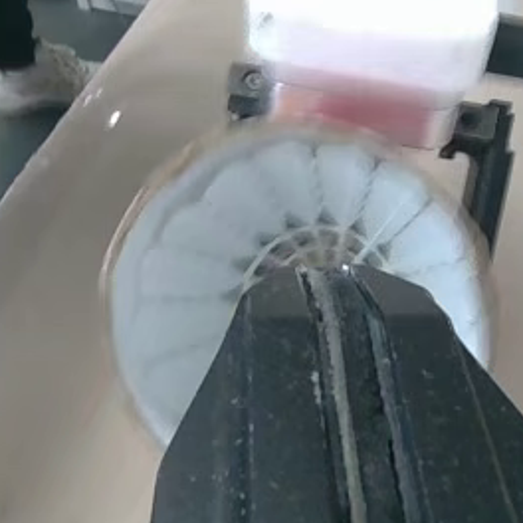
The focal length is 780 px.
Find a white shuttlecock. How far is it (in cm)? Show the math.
Location: (266, 197)
Opposite edges: (109, 307), (467, 218)
Apparent size = √((467 - 109)² + (307 - 218)²) = 369 px
True size ≈ 6.5 cm
Depth = focal length · true size / apparent size = 780 · 6.5 / 369 = 13.7 cm
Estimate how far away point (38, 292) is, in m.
0.290
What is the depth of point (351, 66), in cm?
15.2
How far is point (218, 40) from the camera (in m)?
0.379
